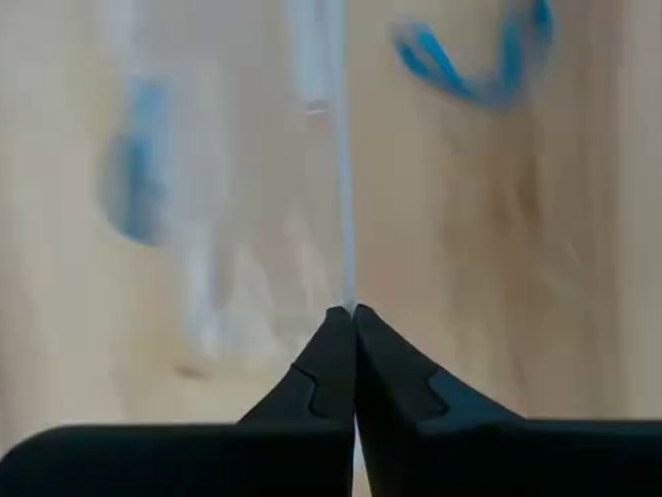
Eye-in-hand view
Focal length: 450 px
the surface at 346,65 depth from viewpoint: 19 cm
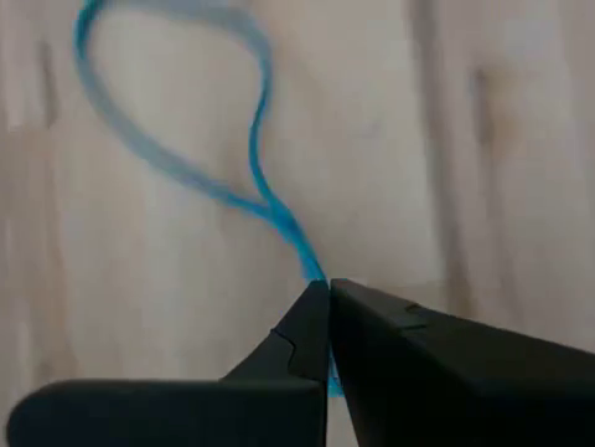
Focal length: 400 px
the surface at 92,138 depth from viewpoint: 13 cm
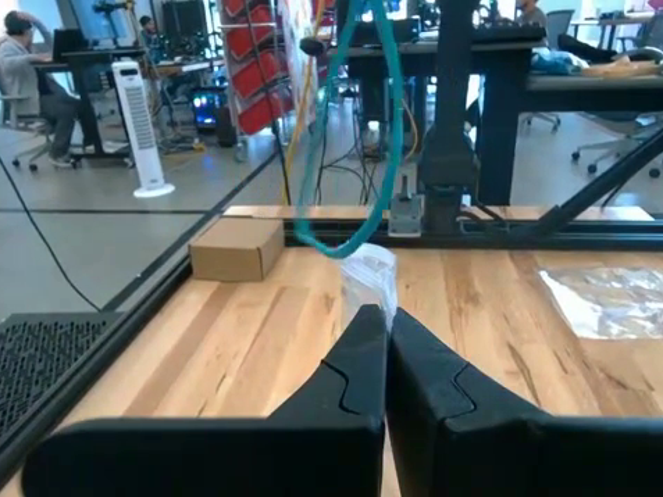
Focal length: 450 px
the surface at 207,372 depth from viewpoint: 46 cm
